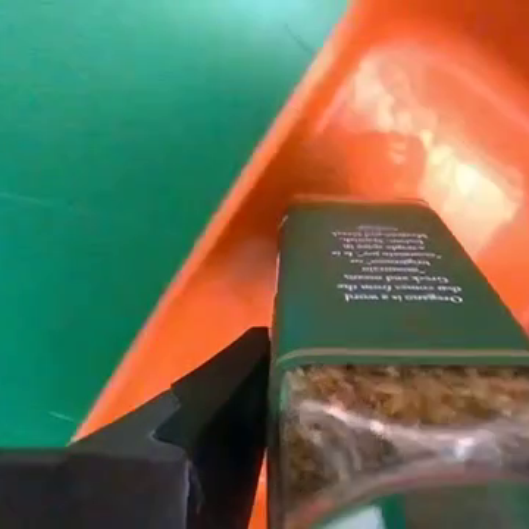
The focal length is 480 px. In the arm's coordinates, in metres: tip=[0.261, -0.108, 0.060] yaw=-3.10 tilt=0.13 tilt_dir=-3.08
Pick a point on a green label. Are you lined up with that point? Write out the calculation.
Green label: pixel (400, 315)
Spot straight below the gripper: (334, 255)
Gap right in the image ≈ -0.002 m
Gap up in the image ≈ 0.021 m, ignoring height (the point only appears below the landing spot because of the viewpoint)
Image right, in the arm's axes = (cos(yaw), sin(yaw)) = (cos(-3.10), sin(-3.10)) = (-0.999, -0.042)
Image up, in the arm's axes = (-sin(yaw), cos(yaw)) = (0.042, -0.999)
Move = gap right × image right + gap up × image up = -0.002 × (-0.999, -0.042) + 0.021 × (0.042, -0.999) = (0.003, -0.021) m
Target = tip + move = (0.261, -0.108) + (0.003, -0.021) = (0.264, -0.129) m
Length of the move = √(0.003² + (-0.021)²) = 0.021 m
Lined up (within 0.02 m)? 0.021 ≥ 0.02, so no
